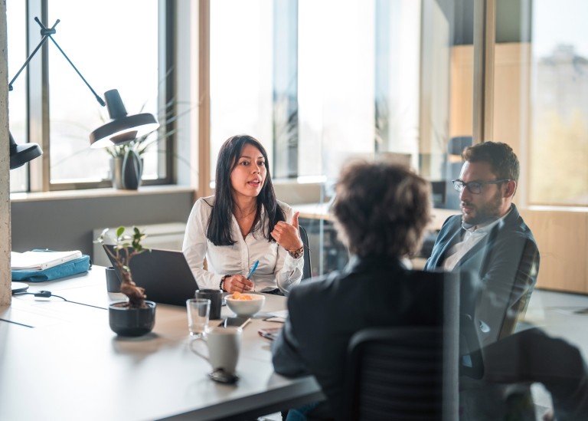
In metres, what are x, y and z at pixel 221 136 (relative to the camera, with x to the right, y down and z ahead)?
(-0.50, -0.52, 5.12)

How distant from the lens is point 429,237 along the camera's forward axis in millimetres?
1692

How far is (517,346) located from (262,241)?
146 centimetres

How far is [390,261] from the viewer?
153cm

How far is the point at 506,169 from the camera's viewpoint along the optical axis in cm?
160

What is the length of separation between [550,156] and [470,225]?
8.8 inches

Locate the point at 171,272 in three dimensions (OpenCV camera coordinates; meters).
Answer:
(-0.37, 0.19, 2.23)

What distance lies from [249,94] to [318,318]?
3631 millimetres

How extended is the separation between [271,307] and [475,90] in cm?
98

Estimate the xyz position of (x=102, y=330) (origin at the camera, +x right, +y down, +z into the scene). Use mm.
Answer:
(-520, 327, 2006)

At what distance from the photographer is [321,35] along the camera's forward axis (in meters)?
3.75

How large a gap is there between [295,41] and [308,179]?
2.71ft

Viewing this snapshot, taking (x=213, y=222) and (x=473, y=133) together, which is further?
(x=213, y=222)

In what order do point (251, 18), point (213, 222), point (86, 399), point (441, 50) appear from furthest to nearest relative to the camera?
point (251, 18) > point (213, 222) > point (441, 50) > point (86, 399)

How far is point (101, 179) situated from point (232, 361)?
140 inches

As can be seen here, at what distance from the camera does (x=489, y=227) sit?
161cm

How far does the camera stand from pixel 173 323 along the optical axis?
2090 mm

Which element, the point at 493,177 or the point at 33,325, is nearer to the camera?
the point at 493,177

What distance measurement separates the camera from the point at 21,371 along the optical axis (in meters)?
1.63

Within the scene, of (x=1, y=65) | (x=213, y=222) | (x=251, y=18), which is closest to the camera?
(x=1, y=65)

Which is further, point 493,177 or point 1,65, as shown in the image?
point 1,65

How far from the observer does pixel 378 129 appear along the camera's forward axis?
2.45m

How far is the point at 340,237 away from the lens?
1675 mm
